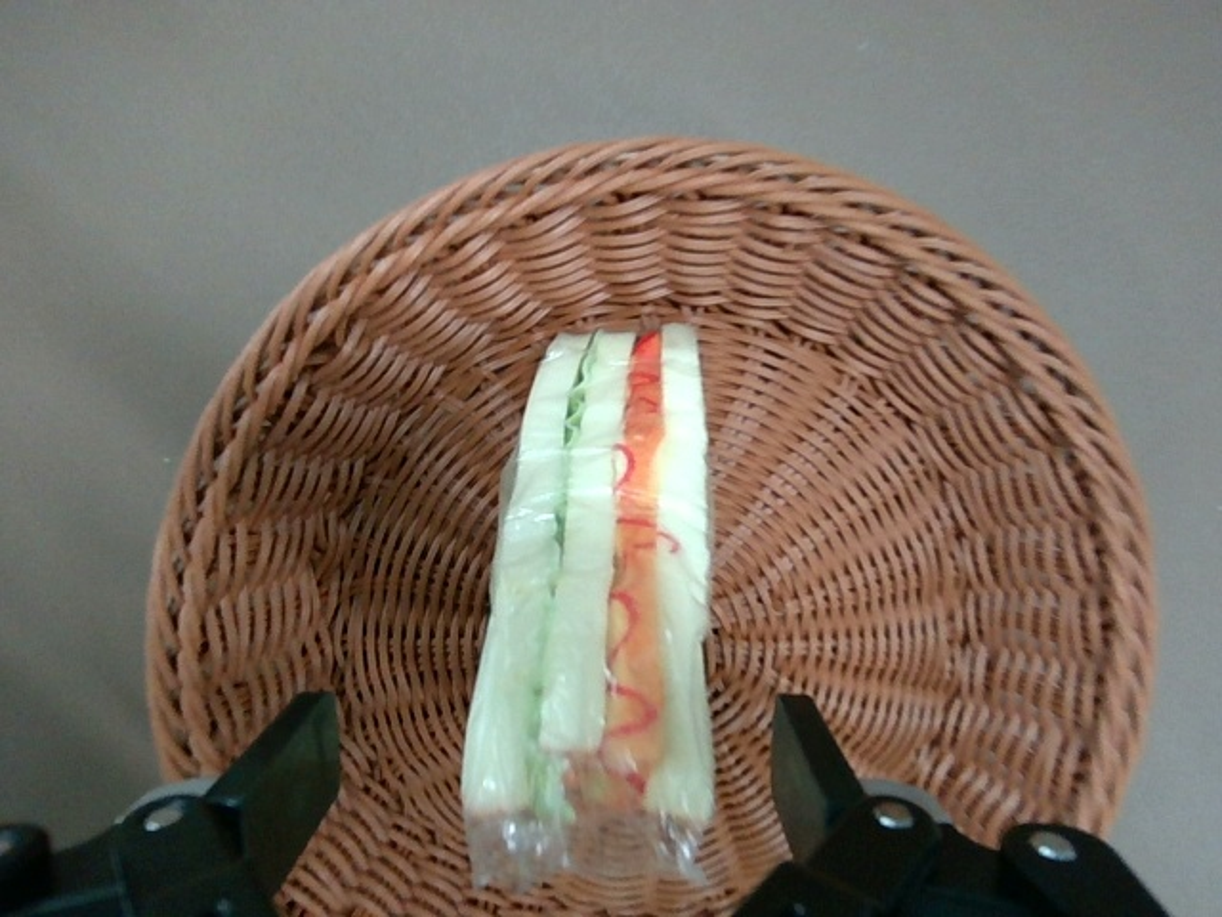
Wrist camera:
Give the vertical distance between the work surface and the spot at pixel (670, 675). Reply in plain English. It's 4.3 inches up.
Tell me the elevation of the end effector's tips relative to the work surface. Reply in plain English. I'd estimate 4.1 inches.
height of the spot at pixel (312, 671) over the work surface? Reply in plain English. It's 0.8 inches up.
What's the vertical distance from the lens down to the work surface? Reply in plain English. The camera is at 10.2 inches.
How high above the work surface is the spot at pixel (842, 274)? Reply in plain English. It's 1.5 inches up.
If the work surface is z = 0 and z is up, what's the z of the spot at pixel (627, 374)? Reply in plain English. Its height is 1.7 inches.
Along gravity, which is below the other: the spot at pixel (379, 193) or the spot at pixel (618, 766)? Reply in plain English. It's the spot at pixel (379, 193).
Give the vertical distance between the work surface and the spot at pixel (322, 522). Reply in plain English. It's 0.8 inches up.
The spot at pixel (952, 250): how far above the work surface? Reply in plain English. It's 2.2 inches up.
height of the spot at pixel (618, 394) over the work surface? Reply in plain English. It's 1.9 inches up.
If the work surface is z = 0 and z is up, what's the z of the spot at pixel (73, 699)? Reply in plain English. It's 0.0 inches up.
